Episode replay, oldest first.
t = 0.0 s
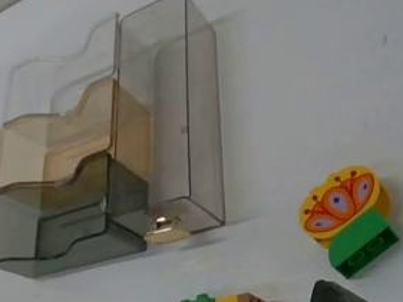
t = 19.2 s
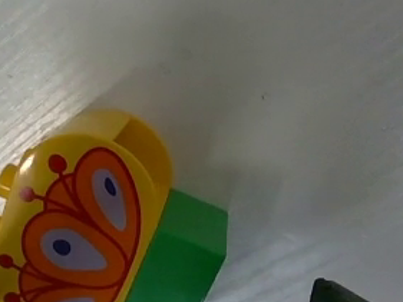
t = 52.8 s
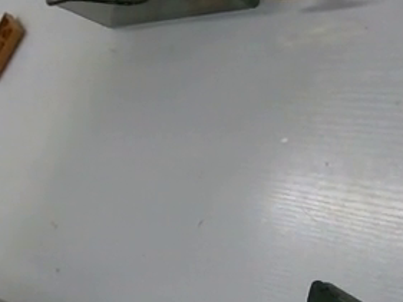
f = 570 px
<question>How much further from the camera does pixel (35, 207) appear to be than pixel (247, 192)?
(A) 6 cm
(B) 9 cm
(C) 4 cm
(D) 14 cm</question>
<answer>D</answer>
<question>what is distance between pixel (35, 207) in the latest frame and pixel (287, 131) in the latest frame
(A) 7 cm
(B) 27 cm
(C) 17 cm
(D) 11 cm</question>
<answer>B</answer>
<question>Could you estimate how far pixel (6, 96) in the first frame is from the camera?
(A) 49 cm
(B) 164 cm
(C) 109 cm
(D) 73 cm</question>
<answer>D</answer>
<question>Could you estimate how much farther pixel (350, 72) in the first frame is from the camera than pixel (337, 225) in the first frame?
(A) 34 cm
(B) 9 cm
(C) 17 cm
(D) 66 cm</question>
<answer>B</answer>
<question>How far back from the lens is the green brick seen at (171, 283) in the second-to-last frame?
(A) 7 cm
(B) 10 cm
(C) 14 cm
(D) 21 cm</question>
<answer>C</answer>
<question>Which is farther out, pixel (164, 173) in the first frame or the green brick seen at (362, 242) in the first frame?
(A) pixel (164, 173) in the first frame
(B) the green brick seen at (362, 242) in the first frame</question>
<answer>A</answer>
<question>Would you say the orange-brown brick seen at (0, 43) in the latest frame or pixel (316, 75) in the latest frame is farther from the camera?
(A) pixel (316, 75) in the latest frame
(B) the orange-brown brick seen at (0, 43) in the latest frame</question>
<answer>B</answer>
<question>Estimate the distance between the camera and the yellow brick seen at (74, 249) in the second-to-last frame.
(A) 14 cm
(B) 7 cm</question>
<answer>A</answer>
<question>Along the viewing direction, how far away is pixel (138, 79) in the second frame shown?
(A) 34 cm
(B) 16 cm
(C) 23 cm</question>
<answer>B</answer>
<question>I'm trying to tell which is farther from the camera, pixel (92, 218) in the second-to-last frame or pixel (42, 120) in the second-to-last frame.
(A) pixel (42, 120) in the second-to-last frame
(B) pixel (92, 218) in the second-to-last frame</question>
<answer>A</answer>
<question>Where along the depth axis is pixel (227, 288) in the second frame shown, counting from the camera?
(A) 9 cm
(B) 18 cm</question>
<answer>B</answer>
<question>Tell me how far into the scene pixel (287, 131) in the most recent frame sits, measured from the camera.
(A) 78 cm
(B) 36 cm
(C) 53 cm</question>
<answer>B</answer>
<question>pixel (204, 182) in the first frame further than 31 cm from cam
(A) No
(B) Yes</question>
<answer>B</answer>
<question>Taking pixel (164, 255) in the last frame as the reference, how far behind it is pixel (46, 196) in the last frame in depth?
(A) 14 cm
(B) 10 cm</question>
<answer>B</answer>
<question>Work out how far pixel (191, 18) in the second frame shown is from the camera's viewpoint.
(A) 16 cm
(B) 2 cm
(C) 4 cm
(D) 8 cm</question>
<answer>A</answer>
